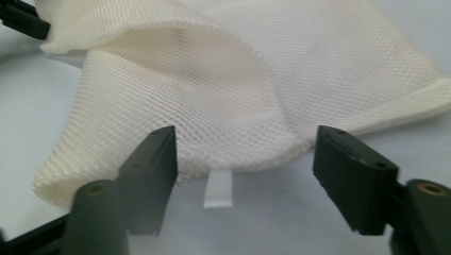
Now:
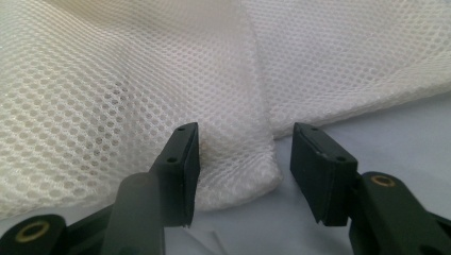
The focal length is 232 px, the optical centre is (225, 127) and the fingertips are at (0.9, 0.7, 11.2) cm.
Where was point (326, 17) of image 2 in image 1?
[328, 63]
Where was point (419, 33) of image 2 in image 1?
[399, 76]
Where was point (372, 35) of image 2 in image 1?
[364, 77]
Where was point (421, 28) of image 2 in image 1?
[401, 72]
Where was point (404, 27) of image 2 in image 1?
[388, 71]
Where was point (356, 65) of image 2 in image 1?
[351, 99]
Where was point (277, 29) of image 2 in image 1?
[290, 72]
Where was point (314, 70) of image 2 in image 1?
[319, 103]
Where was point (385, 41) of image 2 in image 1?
[373, 82]
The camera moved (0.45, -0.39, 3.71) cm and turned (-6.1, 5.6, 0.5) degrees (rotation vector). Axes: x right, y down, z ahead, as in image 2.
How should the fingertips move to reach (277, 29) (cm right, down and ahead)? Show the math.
In image 1: (290, 72)
Lens distortion: small, but the shift is too small to rely on once the turn is undone
Depth ≈ 14.7 cm
Right of the camera = (x - centre x) × depth / focal length = (277 - 225) × 14.7 / 232 = 3.3 cm
Down from the camera = (y - centre y) × depth / focal length = (29 - 127) × 14.7 / 232 = -6.2 cm
Offset = (right, down, depth) - fingertips = (3.3, -6.2, 14.7) - (0.9, 0.7, 11.2) = (2.4, -6.9, 3.5) cm
If I closed now, would that point be between the fingertips? no
